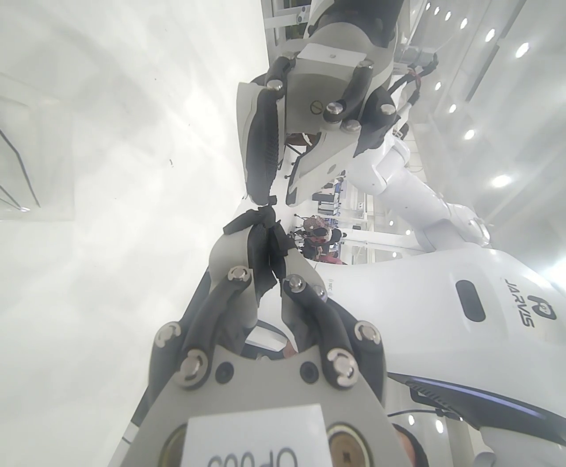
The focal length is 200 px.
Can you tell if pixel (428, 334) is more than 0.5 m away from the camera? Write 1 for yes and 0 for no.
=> 0
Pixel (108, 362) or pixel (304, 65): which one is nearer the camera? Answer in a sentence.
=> Of pixel (108, 362) and pixel (304, 65), the lower depth value goes to pixel (304, 65).
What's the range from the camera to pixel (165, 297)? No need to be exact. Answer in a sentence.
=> The z-distance from the camera to pixel (165, 297) is 0.33 m.
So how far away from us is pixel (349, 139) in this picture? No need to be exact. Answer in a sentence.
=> The camera's distance to pixel (349, 139) comes out to 0.10 m.
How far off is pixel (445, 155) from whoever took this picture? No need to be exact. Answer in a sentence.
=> From the viewpoint of this photo, pixel (445, 155) is 4.69 m away.
